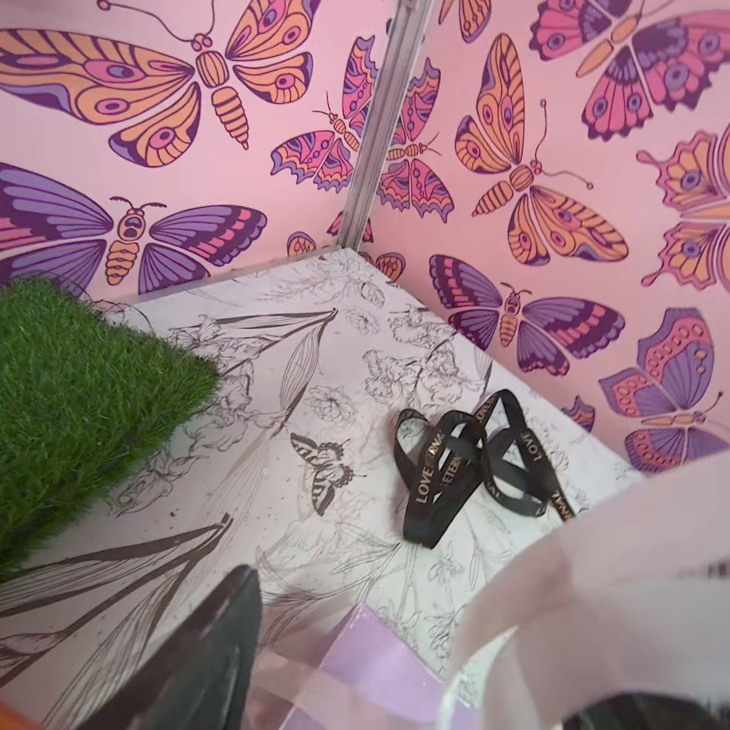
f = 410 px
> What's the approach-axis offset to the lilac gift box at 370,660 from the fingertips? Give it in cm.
8.2
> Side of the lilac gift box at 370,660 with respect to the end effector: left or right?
left
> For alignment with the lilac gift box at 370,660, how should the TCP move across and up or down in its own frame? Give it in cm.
2.1 left, 17.8 down
